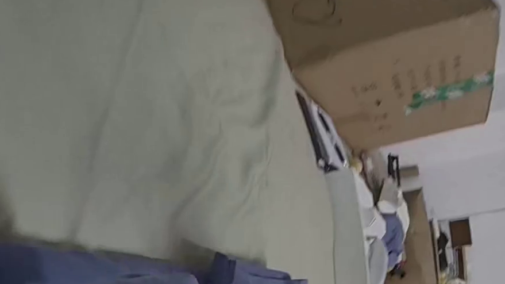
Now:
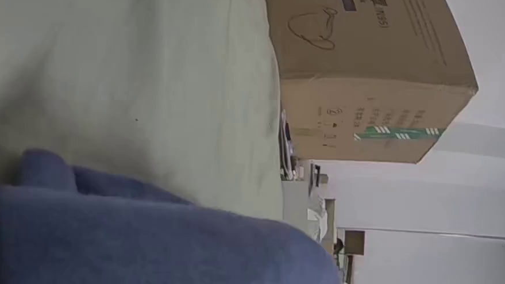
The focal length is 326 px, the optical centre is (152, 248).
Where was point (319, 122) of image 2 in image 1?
[360, 103]
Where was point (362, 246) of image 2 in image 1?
[469, 235]
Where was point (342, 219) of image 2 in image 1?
[440, 210]
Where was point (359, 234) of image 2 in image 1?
[464, 222]
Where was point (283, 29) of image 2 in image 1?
[288, 20]
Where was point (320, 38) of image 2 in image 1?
[325, 16]
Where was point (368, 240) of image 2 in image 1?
[473, 227]
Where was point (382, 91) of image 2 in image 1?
[405, 48]
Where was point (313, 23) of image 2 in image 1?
[315, 4]
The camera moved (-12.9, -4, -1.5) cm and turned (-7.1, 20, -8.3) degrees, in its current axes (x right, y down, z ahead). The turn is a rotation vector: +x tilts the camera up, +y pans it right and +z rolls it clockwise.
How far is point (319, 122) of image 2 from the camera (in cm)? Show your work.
Same point in image 1: (360, 103)
Lens distortion: too large to triangulate
Estimated depth ≈ 76.8 cm
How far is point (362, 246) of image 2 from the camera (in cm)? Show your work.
Same point in image 1: (469, 235)
Lens distortion: too large to triangulate
Estimated depth ≈ 256.7 cm
